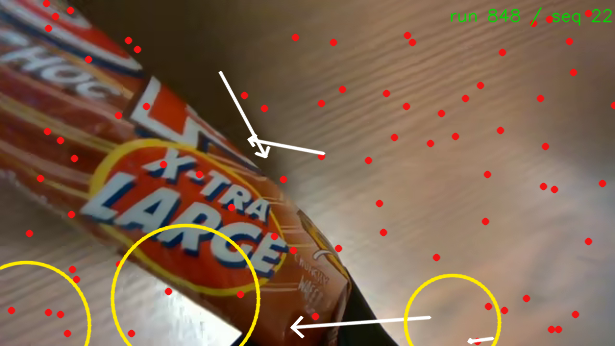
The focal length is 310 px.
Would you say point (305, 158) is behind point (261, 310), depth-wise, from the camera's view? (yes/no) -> yes
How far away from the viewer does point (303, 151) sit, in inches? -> Estimated at 4.4 in.
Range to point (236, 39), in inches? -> 3.8 in or so.
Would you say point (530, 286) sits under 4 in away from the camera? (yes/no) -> no
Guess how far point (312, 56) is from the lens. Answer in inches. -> Looks like 4.1 in.
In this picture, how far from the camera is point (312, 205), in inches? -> Approximately 4.6 in.
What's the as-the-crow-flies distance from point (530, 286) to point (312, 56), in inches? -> Estimated: 6.7 in.
